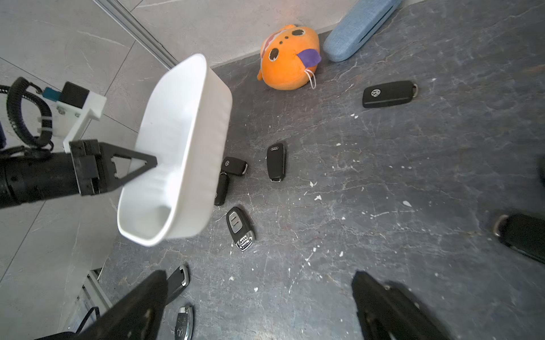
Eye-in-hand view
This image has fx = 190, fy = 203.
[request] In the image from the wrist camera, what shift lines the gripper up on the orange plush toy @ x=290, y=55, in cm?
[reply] Right: 4.6 cm and up: 10.6 cm
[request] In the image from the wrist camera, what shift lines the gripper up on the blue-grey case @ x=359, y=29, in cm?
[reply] Right: 16.8 cm and up: 14.6 cm
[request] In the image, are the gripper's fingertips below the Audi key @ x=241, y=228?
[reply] Yes
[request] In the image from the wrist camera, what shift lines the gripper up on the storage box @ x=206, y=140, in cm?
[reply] Left: 7.2 cm and up: 1.1 cm
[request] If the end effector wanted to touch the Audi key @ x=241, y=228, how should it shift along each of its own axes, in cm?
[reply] Left: 4.0 cm, down: 15.1 cm and forward: 19.8 cm
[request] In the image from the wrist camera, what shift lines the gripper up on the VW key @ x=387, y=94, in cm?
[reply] Right: 18.7 cm and up: 5.5 cm
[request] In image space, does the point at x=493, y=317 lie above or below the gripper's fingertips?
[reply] Below
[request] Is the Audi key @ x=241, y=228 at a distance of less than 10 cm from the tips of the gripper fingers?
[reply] No
